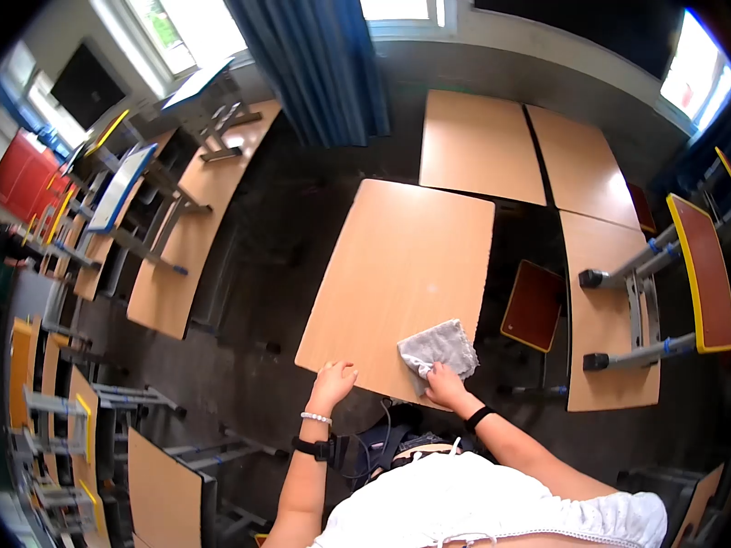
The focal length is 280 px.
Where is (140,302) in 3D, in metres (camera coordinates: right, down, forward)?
(-0.934, 0.101, 0.890)

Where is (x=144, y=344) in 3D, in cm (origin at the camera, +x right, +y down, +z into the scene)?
(-164.0, 49.1, 155.9)

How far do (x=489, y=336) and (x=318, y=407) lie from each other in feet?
3.638

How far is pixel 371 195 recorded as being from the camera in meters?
0.898

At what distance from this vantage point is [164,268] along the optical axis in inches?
36.76

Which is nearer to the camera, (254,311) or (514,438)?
(514,438)

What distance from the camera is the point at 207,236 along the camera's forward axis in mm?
954

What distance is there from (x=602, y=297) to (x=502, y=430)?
0.573m

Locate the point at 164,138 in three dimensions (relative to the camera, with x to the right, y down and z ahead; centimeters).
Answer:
(-137.8, -96.6, 141.2)

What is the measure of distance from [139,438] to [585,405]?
147.2cm

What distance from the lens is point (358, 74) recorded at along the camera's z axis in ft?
3.331

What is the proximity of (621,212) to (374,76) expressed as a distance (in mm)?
1175

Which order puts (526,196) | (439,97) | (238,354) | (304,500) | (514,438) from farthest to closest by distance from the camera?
(238,354), (439,97), (526,196), (514,438), (304,500)

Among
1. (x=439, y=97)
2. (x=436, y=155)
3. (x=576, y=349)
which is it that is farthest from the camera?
(x=439, y=97)

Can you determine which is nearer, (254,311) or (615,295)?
(615,295)

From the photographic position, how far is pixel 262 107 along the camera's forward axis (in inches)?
47.33

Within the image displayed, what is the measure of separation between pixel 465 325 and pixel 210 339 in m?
1.526

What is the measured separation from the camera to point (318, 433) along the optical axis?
1.325 feet

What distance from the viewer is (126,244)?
0.778 m

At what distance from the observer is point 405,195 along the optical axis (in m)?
0.872

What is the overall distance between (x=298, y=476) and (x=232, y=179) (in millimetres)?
1109

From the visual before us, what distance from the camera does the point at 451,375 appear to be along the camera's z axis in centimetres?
57.4

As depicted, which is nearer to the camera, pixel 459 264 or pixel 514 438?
pixel 514 438
